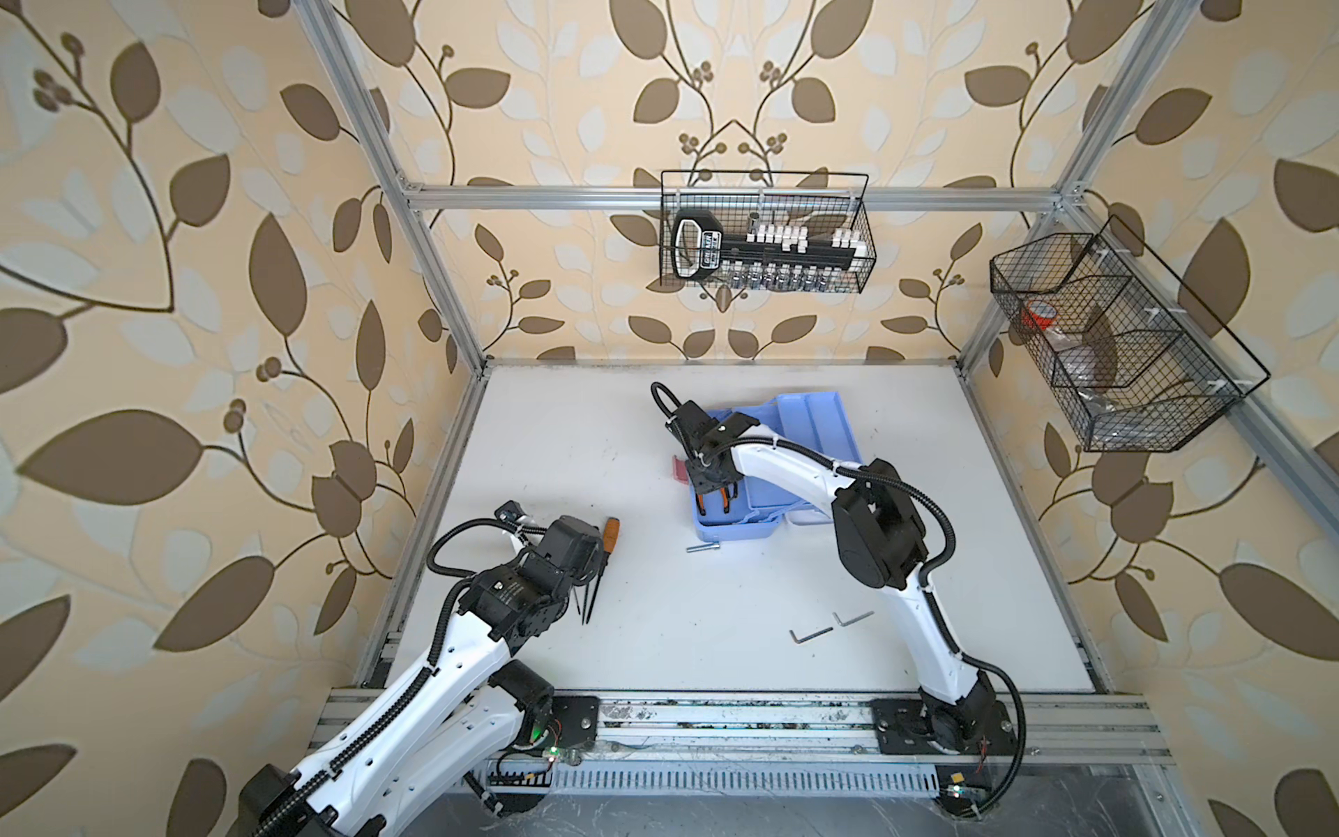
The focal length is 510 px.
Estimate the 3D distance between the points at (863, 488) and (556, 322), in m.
0.818
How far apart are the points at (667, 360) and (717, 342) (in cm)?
13.3
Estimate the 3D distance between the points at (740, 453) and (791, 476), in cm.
8.8
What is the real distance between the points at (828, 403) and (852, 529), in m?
0.475
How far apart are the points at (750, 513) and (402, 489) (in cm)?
65.9
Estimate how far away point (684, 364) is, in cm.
125.9
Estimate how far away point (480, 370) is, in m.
1.253
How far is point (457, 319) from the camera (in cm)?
114.4
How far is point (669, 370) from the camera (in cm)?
121.7
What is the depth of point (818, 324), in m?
1.186
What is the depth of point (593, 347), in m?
1.231
